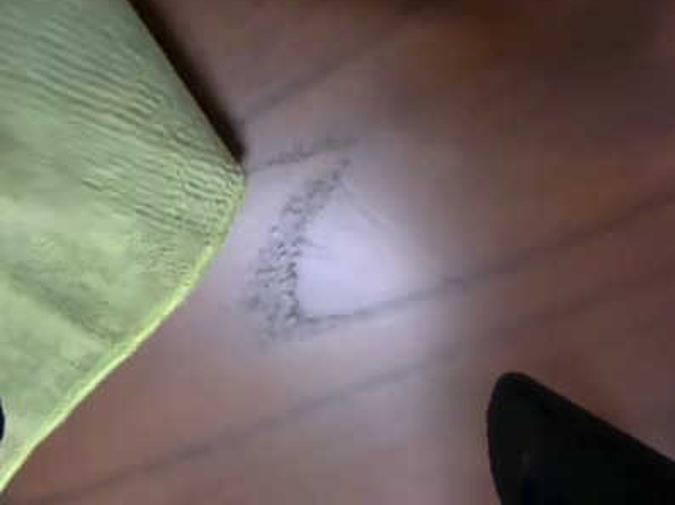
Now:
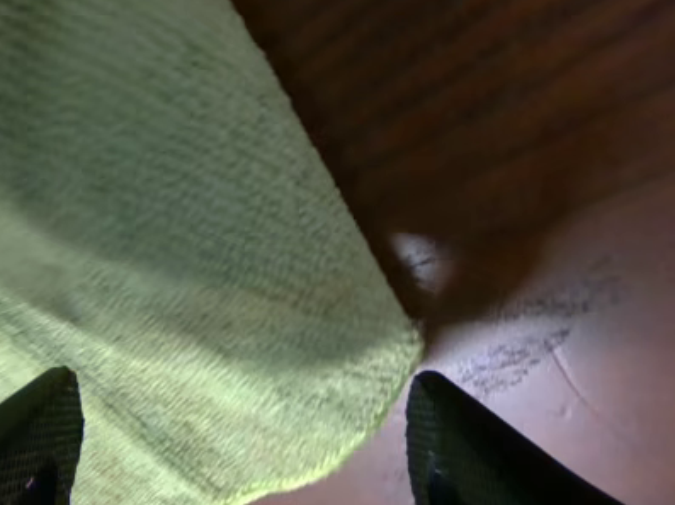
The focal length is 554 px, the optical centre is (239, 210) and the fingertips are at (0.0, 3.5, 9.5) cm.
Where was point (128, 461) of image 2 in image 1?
[38, 330]
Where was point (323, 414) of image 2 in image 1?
[177, 229]
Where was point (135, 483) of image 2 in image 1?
[48, 352]
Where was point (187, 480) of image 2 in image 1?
[88, 332]
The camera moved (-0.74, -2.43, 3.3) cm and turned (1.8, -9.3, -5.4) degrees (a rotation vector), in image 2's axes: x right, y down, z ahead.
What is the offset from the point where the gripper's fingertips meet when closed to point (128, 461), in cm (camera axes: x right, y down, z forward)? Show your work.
In image 1: (38, 330)
Lens distortion: small
Corrected for the turn = (38, 330) rotated by (-1.8, 9.3, 5.4) degrees = (123, 328)
Shift in y = 328 - 461 = -133 px
Pixels from centre = 328 - 210 = 118 px
Depth = (focal length * move down - pixels from centre * move ahead) / shift = (554 * (-2.43) - 118 * 3.3) / (-133) = (-1346.22 - 389.4) / (-133) = -1735.62 / (-133) = 13.0 cm
Right of the camera = (x - centre x) * depth / focal length = (128 - 239) * 13.0 / 554 = -2.6 cm
Down from the camera = (y - centre y) * depth / focal length = (461 - 210) * 13.0 / 554 = 5.9 cm
Offset = (right, down, depth) - fingertips = (-2.6, 5.9, 13.0) - (0.0, 3.5, 9.5) = (-2.6, 2.4, 3.5) cm
Would the fingertips close on that exact spot? no
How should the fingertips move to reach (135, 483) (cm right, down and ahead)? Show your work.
In image 1: (48, 352)
Lens distortion: small
Corrected for the turn = (48, 352) rotated by (-1.8, 9.3, 5.4) degrees = (130, 350)
Shift in y = 350 - 483 = -133 px
Pixels from centre = 350 - 210 = 140 px
Depth = (focal length * move down - pixels from centre * move ahead) / shift = (554 * (-2.43) - 140 * 3.3) / (-133) = (-1346.22 - 462) / (-133) = -1808.22 / (-133) = 13.6 cm
Right of the camera = (x - centre x) * depth / focal length = (135 - 239) * 13.6 / 554 = -2.6 cm
Down from the camera = (y - centre y) * depth / focal length = (483 - 210) * 13.6 / 554 = 6.7 cm
Offset = (right, down, depth) - fingertips = (-2.6, 6.7, 13.6) - (0.0, 3.5, 9.5) = (-2.6, 3.2, 4.1) cm
Would the fingertips close on that exact spot? no
